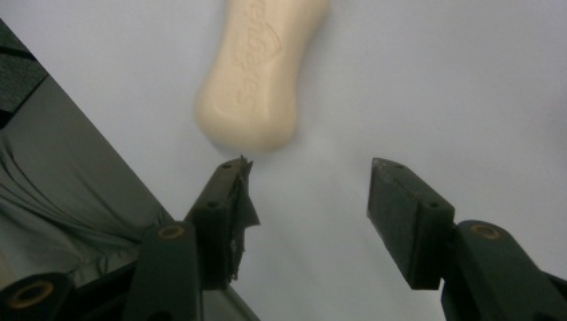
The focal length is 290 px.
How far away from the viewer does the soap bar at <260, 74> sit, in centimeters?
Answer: 12.8
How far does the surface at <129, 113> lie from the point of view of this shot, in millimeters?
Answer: 166
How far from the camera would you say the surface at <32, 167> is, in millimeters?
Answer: 250
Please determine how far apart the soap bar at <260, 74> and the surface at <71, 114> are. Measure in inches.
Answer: 8.2
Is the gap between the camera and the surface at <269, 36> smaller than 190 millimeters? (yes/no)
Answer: yes
